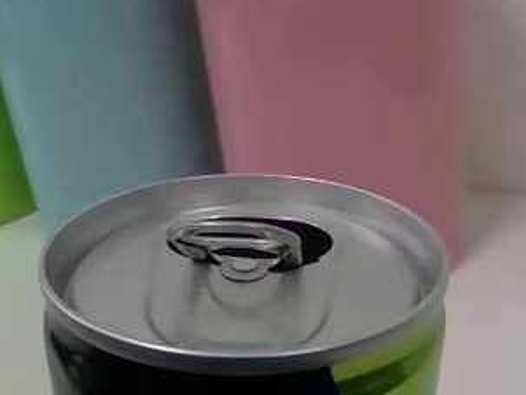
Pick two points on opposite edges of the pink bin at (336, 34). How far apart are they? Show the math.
Real size ≈ 14.1 cm
Opposite edges: (208, 67), (463, 67)
Size in the image = 463 − 208 = 255 px
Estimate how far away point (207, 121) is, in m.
0.482
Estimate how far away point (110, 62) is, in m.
0.431
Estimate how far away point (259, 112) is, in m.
0.371
